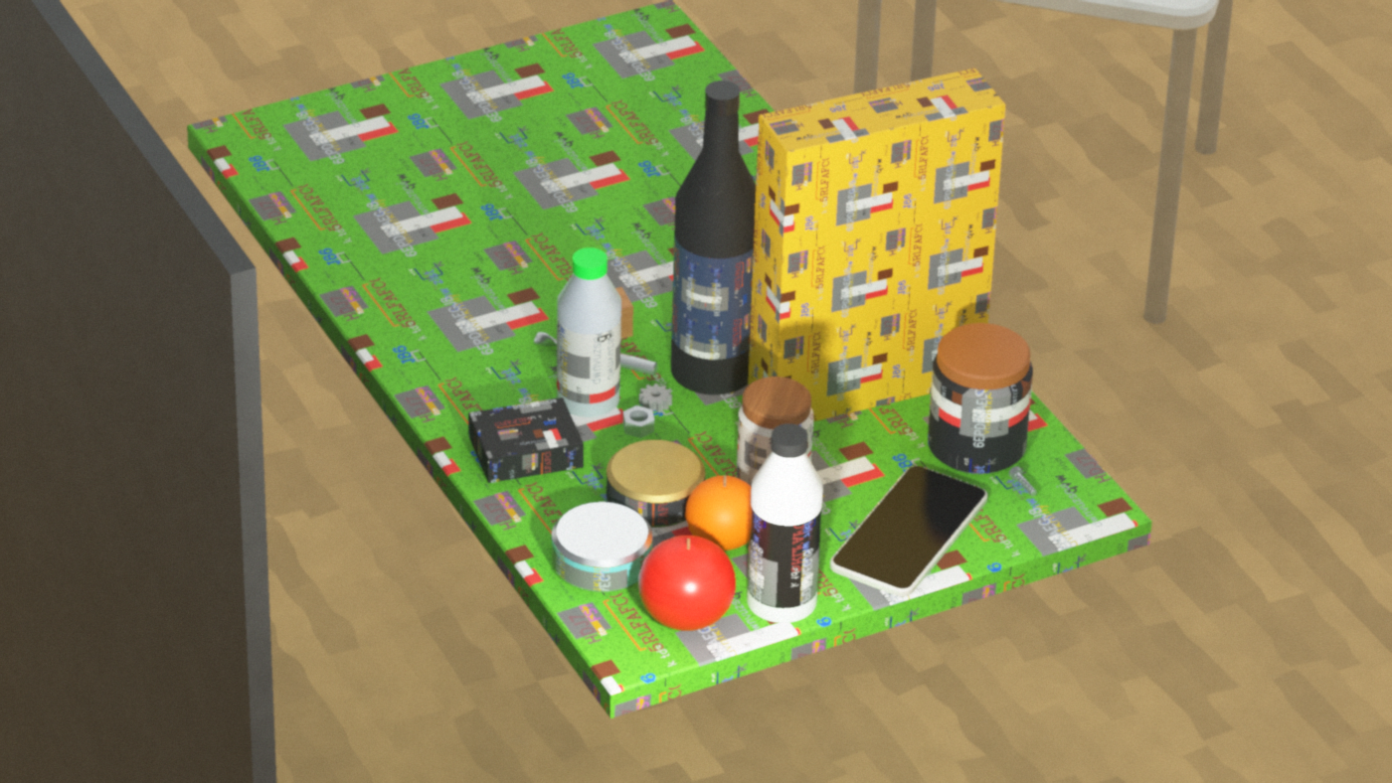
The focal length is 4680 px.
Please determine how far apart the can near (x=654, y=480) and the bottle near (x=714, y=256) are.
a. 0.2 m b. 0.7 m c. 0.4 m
a
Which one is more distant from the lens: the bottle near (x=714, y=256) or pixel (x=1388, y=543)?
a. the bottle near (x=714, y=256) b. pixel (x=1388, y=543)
b
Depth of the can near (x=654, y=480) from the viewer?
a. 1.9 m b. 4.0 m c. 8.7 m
b
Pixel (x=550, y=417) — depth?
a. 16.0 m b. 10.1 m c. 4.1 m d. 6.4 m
c
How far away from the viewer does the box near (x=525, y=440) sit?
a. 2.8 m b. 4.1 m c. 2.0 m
b
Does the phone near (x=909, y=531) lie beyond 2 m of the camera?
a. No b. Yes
b
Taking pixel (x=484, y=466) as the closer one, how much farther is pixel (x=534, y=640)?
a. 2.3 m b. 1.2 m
b
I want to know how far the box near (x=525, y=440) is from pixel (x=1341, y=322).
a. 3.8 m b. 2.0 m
b
